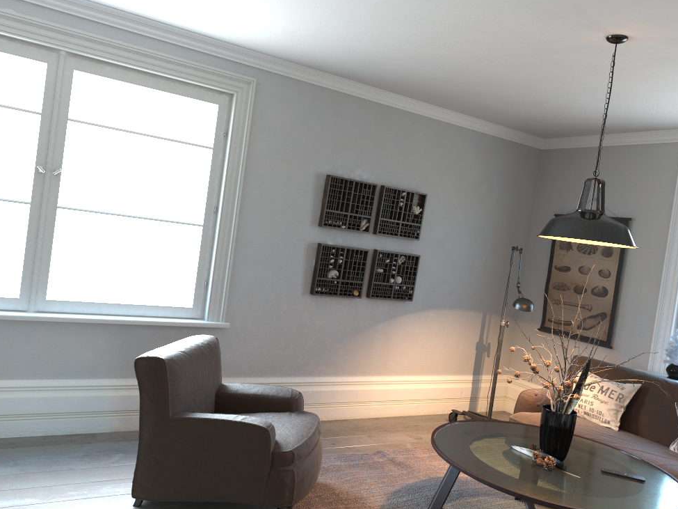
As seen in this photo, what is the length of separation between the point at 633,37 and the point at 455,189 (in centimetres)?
255

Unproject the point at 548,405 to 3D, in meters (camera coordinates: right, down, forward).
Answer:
(1.15, 0.83, 3.40)

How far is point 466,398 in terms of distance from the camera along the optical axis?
5.93 metres

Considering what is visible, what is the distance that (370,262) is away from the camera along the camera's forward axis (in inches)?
205

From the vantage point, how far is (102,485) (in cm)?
335

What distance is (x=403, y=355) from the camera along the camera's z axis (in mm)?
5506

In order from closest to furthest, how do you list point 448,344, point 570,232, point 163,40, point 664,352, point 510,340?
1. point 570,232
2. point 163,40
3. point 664,352
4. point 448,344
5. point 510,340

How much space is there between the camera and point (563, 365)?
5740 millimetres

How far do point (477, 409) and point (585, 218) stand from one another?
336 cm

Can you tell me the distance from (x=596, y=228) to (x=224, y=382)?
2832 millimetres

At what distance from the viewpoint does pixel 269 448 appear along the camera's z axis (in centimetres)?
302

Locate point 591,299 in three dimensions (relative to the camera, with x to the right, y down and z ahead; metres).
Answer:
(2.26, 0.40, 5.52)

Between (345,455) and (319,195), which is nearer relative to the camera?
(345,455)

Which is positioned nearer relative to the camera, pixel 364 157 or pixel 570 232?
pixel 570 232

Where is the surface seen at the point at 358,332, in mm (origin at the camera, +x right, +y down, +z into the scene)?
(165, 659, 5218)

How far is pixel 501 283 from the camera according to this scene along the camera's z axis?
6.08 meters

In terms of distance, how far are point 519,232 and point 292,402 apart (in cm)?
342

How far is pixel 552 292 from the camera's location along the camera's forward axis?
587 centimetres

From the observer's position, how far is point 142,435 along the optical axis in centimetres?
312

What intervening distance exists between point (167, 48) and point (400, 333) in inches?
118

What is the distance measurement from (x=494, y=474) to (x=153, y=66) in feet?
10.6

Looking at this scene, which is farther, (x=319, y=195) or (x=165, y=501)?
(x=319, y=195)

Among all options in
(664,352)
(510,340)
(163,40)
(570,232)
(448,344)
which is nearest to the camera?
(570,232)
